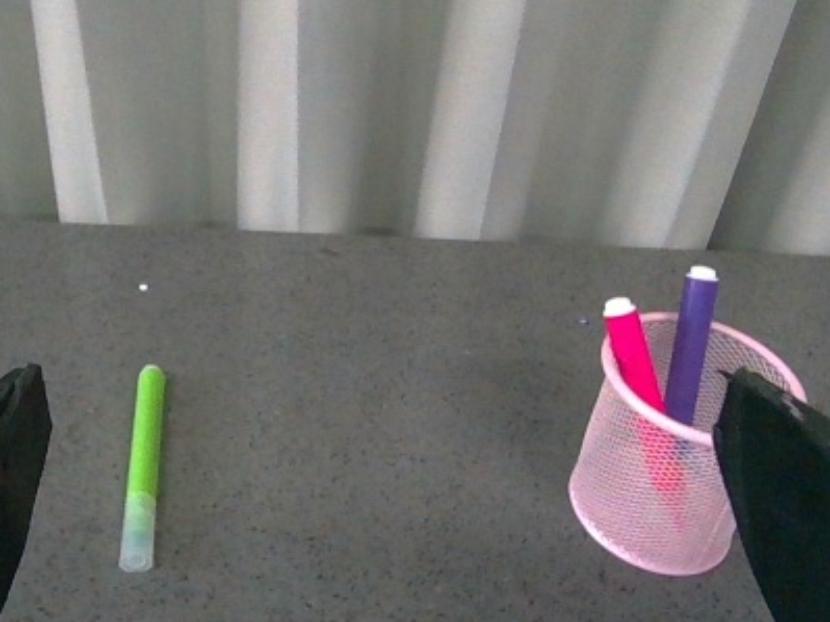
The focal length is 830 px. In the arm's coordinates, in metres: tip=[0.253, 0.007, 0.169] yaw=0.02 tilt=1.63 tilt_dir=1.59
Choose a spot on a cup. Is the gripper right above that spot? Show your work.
Cup: pixel (654, 498)
Spot straight below the gripper: below the picture
Gap right in the picture ≈ 0.163 m
Gap up in the picture ≈ 0.208 m
Picture right, in the arm's axes = (cos(yaw), sin(yaw)) = (cos(0.02), sin(0.02)) = (1.000, 0.020)
Picture up, in the arm's axes = (-sin(yaw), cos(yaw)) = (-0.020, 1.000)
Move = gap right · picture right + gap up · picture up = 0.163 · (1.000, 0.020) + 0.208 · (-0.020, 1.000) = (0.159, 0.211) m
Goal = tip + move = (0.253, 0.007) + (0.159, 0.211) = (0.412, 0.218) m
Distance to move = √(0.159² + 0.211²) = 0.264 m
Lined up (within 0.02 m)? 0.264 ≥ 0.02, so no
